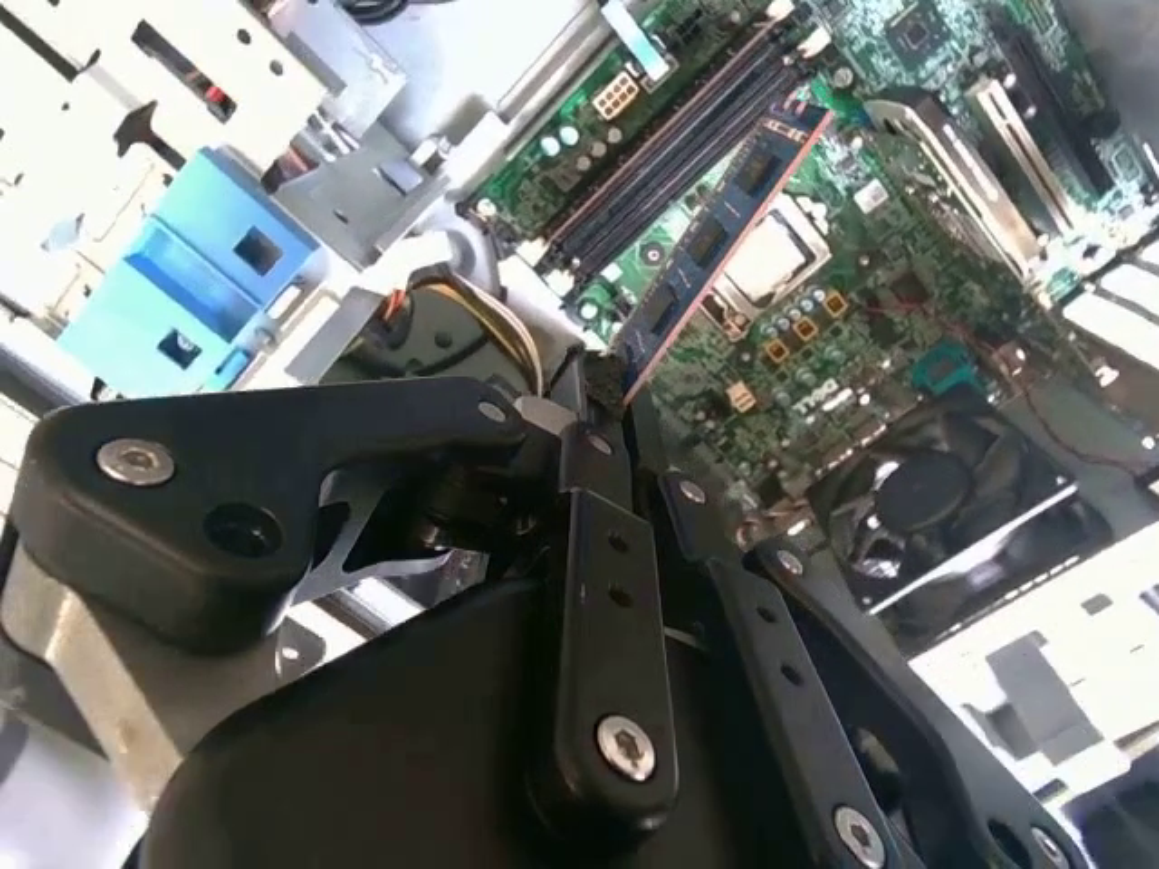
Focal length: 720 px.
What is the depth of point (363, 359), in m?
0.392
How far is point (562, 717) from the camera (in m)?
0.063
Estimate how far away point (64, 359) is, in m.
0.225
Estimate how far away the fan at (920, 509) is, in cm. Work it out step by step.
Physical size ≈ 9.0 cm
Edges: (846, 568), (1020, 431)
Size in the image = √((1020 - 846)² + (568 - 431)²) = 221 px
Distance = focal length × physical size / size in the image = 720 × 9.0 / 221 = 29.3 cm
